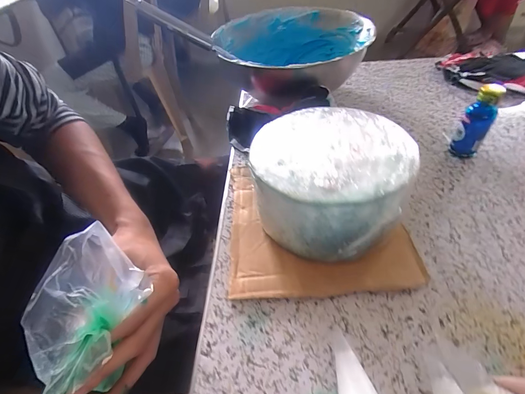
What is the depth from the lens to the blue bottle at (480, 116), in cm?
34.1
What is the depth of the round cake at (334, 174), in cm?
29.7
